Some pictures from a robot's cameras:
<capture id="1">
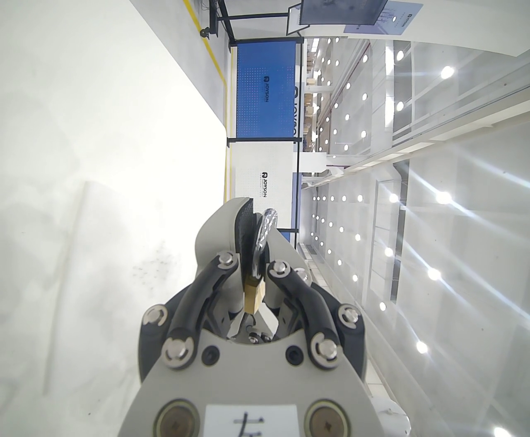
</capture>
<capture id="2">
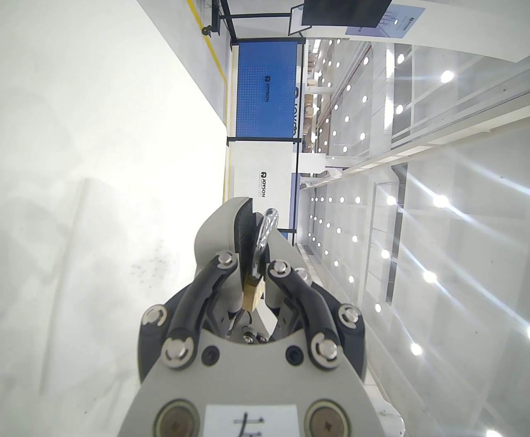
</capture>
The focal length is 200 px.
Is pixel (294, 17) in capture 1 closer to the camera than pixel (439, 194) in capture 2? Yes.
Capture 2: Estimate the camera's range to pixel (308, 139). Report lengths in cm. 772
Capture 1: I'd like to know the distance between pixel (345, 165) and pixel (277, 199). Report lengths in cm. 462
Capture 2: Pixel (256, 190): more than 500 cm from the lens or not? No.
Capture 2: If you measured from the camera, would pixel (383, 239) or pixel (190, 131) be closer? pixel (190, 131)
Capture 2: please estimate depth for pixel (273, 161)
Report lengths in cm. 309
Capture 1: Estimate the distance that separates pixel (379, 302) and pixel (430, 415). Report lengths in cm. 265
